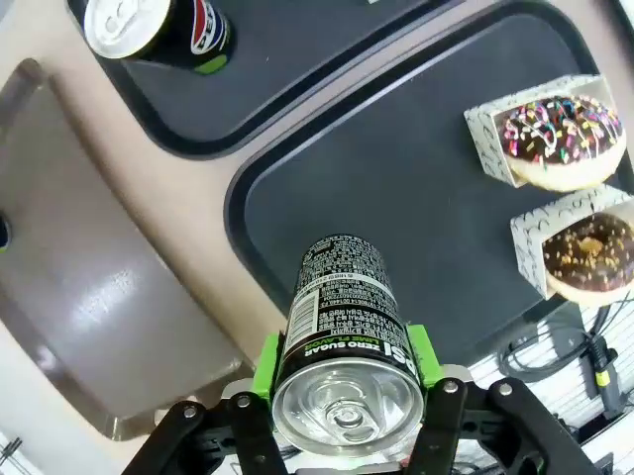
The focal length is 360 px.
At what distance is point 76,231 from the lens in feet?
0.97

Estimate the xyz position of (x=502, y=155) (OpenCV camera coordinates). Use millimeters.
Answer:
(123, -57, 211)

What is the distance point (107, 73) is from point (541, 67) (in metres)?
0.36

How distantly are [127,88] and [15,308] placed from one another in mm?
326

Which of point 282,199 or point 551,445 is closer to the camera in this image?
point 551,445

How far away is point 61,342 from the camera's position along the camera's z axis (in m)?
0.35

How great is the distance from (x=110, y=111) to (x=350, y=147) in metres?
0.21

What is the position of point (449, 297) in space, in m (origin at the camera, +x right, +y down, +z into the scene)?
(0.118, 0.049, 0.303)

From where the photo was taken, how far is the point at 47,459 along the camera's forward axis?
0.50 m

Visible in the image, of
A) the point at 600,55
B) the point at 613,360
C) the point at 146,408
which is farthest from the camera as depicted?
the point at 613,360

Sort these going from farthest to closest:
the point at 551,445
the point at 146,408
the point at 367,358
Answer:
the point at 146,408
the point at 367,358
the point at 551,445

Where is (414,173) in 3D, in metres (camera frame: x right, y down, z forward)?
(0.076, -0.053, 0.268)

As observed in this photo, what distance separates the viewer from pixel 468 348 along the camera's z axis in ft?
1.06

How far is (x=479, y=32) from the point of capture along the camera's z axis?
0.738ft

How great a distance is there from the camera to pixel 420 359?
0.434 feet

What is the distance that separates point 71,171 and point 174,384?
24.8 centimetres

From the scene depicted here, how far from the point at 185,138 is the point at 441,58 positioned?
209 millimetres

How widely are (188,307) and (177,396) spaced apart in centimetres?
13.0

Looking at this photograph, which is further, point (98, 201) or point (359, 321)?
point (98, 201)

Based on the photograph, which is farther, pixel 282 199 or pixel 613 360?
pixel 613 360

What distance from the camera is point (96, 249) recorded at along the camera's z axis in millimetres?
303

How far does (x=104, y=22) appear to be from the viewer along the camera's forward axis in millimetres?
133

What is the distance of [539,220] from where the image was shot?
0.25m
